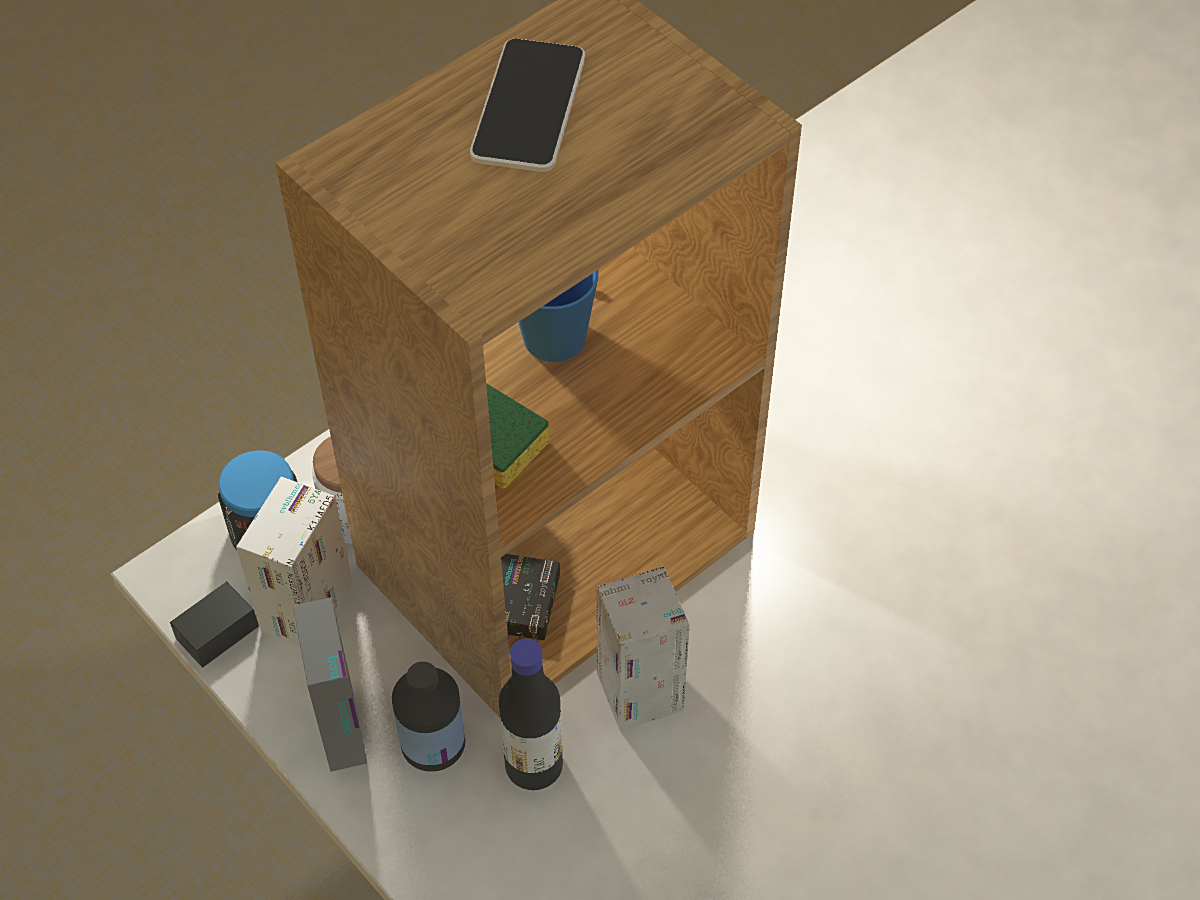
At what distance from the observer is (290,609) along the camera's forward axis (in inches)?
76.75

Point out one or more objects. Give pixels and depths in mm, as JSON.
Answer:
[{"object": "box", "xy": [529, 594], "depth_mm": 2005}]

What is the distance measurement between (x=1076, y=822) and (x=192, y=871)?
1.259 meters

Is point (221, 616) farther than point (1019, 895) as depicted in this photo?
Yes

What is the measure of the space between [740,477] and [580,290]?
0.318 meters

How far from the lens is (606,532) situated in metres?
2.083

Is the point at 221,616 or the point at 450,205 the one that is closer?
the point at 450,205

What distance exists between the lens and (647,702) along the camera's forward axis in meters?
1.923

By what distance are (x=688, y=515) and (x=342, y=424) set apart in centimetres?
45.5

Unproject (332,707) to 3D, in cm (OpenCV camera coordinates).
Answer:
(-26.1, 25.1, 182.2)

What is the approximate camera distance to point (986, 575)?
2.064m

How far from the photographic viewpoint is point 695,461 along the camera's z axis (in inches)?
82.04

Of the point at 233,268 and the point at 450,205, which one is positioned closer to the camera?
the point at 450,205

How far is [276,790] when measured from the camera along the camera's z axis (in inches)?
103.92

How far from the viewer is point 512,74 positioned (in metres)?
1.613

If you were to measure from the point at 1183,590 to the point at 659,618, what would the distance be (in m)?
0.625

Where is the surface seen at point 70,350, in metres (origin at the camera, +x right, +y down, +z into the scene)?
(-0.880, -0.165, 3.107)

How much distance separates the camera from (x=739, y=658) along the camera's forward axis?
6.575 feet
